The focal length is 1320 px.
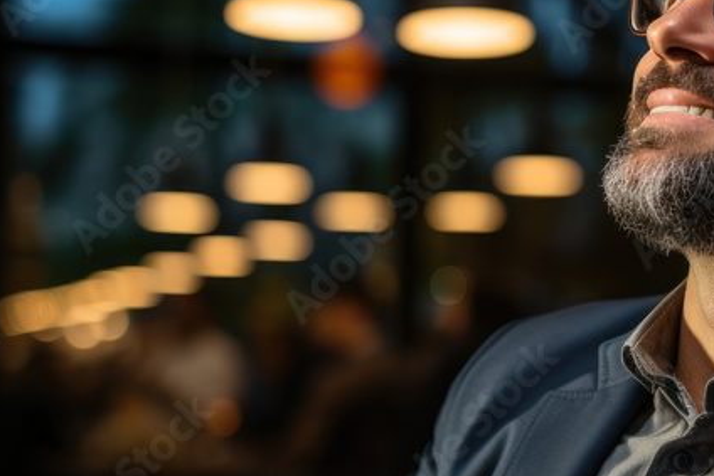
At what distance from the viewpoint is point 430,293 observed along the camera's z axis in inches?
313

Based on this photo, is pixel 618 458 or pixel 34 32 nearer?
pixel 618 458

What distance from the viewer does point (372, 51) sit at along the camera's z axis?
7959mm

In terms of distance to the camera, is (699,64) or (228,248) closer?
(699,64)

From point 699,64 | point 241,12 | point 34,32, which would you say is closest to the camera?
point 699,64

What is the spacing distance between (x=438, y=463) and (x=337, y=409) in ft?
17.3

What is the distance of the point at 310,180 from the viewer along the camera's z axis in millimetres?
7914

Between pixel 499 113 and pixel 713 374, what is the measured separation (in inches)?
260

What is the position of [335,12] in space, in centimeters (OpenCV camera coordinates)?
(-8, -85, 500)

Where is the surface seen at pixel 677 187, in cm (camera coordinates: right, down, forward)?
(35, -6, 143)

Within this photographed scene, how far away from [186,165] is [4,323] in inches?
51.9

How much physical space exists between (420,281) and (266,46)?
65.1 inches

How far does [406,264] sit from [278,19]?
319 centimetres

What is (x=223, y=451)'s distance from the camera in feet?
23.1

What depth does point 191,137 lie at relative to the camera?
305 inches

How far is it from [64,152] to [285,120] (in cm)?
125

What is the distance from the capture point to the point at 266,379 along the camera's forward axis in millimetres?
7415

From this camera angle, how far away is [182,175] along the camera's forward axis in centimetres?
781

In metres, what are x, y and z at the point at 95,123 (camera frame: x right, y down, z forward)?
(-1.44, -0.64, 7.61)

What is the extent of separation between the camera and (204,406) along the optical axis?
23.0 ft

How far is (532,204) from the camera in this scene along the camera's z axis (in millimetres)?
8075

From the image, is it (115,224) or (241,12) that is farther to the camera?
(115,224)

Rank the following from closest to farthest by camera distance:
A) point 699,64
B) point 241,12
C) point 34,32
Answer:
point 699,64
point 241,12
point 34,32
